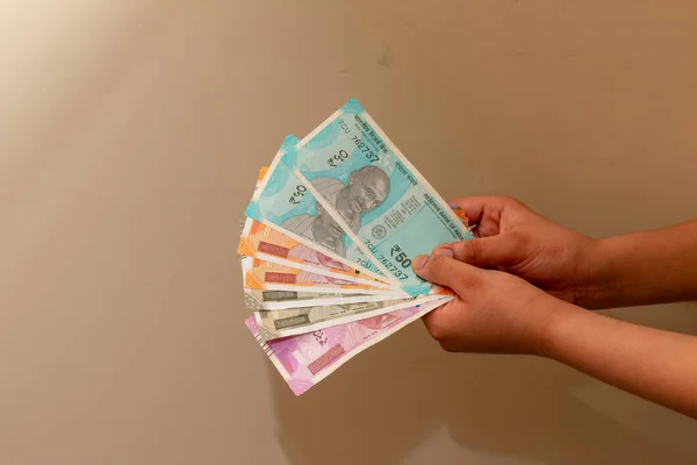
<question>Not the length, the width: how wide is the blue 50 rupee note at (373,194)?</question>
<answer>It measures about 6.5cm.</answer>
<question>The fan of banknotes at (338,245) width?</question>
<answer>My estimate is 19.7cm.</answer>
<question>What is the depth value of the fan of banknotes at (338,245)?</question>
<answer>Somewhere near 55.2cm.</answer>
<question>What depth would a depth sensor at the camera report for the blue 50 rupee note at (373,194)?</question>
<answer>Somewhere near 55.8cm.</answer>
